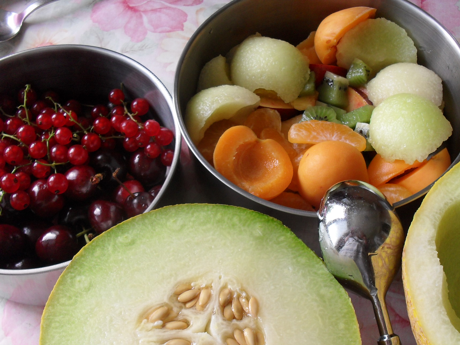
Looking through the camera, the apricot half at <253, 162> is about 0.31 m away.
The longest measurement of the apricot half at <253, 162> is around 0.04 m.
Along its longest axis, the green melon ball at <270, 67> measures 0.04 m.
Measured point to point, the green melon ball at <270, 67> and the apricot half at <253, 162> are 0.06 m apart.
